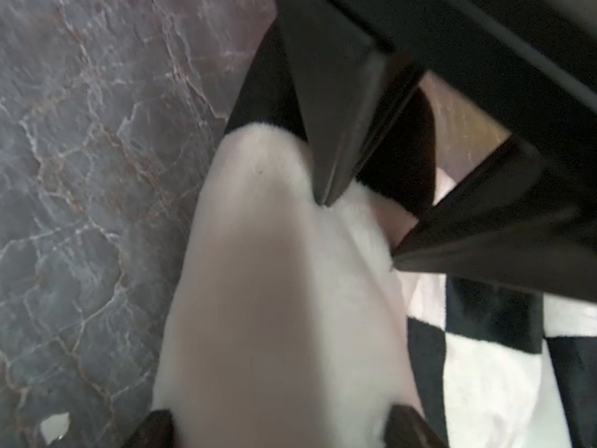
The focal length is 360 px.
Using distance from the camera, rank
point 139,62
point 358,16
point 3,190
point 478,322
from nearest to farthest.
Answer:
point 358,16 → point 3,190 → point 139,62 → point 478,322

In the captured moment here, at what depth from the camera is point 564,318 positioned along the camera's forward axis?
267 millimetres

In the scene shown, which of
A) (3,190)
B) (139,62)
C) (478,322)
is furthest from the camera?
(478,322)

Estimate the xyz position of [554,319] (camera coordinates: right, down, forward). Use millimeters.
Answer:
(182, 64, 267)

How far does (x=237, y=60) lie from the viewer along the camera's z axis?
0.150 metres

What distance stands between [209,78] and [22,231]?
82mm

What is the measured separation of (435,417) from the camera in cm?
19.5

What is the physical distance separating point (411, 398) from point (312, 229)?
0.051m

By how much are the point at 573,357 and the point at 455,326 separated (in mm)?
117

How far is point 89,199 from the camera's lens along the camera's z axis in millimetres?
107

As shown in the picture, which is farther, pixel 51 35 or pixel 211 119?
pixel 211 119

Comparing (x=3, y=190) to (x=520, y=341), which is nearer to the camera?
(x=3, y=190)

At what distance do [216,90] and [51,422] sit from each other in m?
0.116

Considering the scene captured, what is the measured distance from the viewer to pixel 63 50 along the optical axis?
0.107 metres

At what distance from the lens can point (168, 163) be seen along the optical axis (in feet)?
0.411

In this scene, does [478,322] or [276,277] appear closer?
[276,277]

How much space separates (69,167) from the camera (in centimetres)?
10.4

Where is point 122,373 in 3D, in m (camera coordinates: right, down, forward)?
(-0.055, 0.043, 0.108)

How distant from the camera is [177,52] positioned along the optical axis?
0.132 m

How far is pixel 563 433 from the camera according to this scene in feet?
0.837

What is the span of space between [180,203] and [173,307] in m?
0.036

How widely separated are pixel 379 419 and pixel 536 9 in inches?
3.33

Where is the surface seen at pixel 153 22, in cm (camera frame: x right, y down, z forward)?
(-5.2, -6.7, 12.7)
